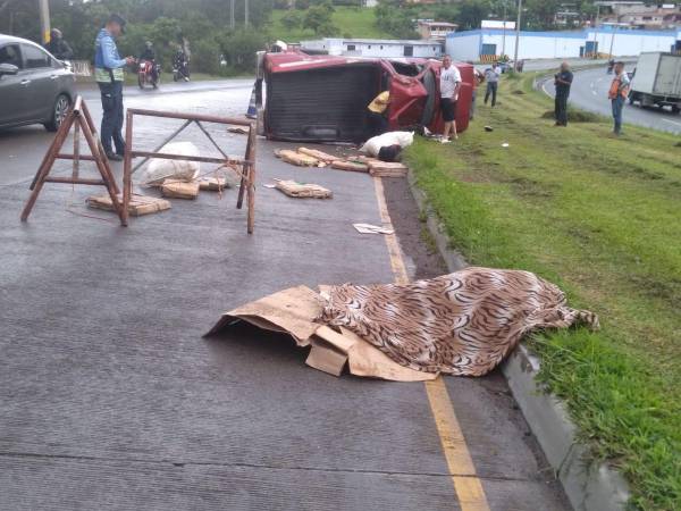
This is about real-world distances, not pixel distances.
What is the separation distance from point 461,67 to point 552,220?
32.8ft

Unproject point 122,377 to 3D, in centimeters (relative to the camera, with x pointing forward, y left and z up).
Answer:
(457, 126, -70)

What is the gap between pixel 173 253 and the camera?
23.7ft

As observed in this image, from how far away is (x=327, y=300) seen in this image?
571 centimetres

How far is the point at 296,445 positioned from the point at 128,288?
2.66 meters

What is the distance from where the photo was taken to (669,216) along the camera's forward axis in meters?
9.74

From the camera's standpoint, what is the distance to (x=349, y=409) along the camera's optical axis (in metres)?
4.45

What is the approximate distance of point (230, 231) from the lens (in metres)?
8.34

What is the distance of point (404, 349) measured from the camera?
205 inches

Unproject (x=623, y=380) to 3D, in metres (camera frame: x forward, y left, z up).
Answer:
(4.38, -1.56, -0.69)

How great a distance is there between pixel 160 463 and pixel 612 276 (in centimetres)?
472

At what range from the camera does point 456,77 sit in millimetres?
17062

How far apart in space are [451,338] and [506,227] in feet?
11.8

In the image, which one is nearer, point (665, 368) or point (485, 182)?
point (665, 368)

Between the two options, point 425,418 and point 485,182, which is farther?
point 485,182

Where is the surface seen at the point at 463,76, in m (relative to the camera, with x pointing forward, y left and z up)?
(18.52, -2.88, 4.18)

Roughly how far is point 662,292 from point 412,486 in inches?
146

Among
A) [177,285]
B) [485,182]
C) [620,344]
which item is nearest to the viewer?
[620,344]

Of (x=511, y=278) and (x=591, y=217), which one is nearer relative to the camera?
(x=511, y=278)

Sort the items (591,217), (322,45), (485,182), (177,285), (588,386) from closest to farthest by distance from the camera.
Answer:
(588,386) < (177,285) < (591,217) < (485,182) < (322,45)

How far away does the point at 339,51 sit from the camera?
45.5m

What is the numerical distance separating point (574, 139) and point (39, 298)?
15242mm

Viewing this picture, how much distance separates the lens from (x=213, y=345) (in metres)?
5.14
